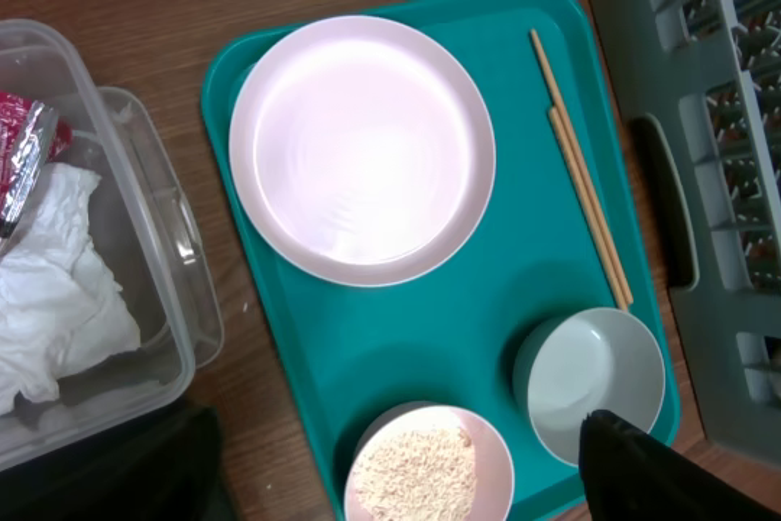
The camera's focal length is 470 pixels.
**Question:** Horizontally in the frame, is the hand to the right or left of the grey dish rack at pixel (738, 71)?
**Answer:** left

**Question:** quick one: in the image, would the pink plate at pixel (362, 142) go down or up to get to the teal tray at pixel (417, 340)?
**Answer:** down

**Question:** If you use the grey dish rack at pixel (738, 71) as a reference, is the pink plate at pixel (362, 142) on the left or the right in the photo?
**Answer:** left

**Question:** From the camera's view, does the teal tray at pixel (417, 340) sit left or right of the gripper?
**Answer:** right

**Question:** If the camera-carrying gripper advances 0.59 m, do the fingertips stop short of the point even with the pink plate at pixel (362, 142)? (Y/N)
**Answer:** N

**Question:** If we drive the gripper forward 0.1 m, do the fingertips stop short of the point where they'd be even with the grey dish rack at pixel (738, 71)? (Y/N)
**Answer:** Y

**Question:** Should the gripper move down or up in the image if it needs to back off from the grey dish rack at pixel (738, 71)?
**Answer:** down

